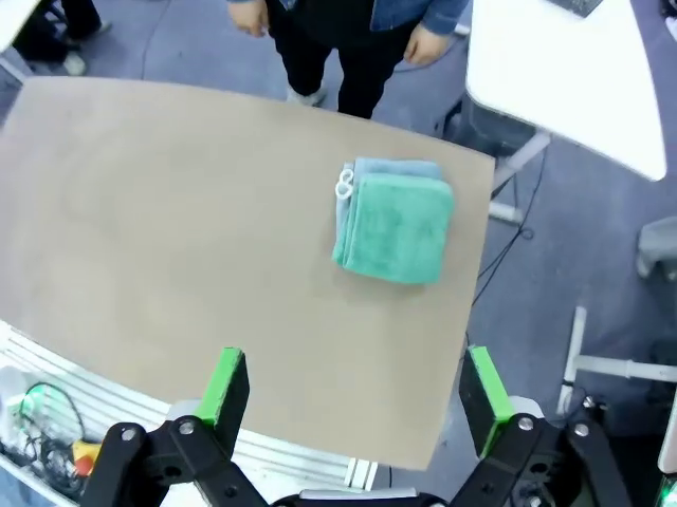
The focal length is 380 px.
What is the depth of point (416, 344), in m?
0.640
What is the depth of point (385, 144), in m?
0.692
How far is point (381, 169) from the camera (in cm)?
67.2
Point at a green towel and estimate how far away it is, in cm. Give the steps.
Location: (394, 235)
Edge pixels: (384, 278), (403, 176)
Size in pixels = sqrt((403 - 384)**2 + (278 - 176)**2) = 104 px
Actual size ~ 17.4 cm
Depth = focal length * actual size / size in pixels = 380 * 17.4 / 104 = 63.6 cm
